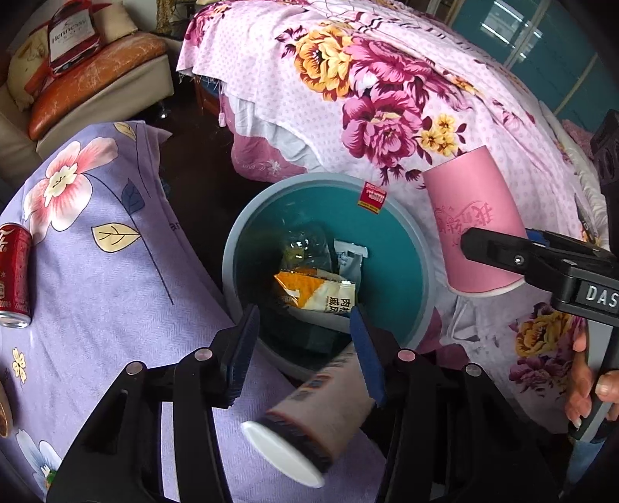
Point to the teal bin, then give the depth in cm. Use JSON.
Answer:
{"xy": [406, 247], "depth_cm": 28.5}

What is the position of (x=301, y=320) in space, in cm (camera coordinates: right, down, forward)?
(-0.2, 8.8, 30.0)

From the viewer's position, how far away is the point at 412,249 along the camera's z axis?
0.274 metres

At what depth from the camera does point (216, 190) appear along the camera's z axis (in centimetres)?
77.3

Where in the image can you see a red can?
(13, 274)

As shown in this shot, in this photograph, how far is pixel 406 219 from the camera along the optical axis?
27.0cm

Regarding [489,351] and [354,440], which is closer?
[354,440]

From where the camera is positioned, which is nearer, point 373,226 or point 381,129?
point 381,129

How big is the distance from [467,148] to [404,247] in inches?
5.92

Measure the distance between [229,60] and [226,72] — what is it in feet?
0.100

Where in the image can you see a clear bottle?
[305,243]

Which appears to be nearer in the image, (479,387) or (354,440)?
(479,387)

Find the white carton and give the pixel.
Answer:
(309, 418)

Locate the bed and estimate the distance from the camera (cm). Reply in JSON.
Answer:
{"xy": [387, 96], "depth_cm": 22.9}

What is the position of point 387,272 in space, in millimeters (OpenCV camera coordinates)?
(125, 30, 335)

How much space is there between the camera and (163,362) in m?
0.130

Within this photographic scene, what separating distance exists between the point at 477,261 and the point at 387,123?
22.2 centimetres

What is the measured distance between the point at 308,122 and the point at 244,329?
0.346 metres

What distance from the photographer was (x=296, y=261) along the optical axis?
0.321 m

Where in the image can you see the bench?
(96, 278)

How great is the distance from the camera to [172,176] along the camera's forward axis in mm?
778

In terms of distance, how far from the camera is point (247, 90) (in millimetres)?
346

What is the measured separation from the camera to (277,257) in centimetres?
33.2
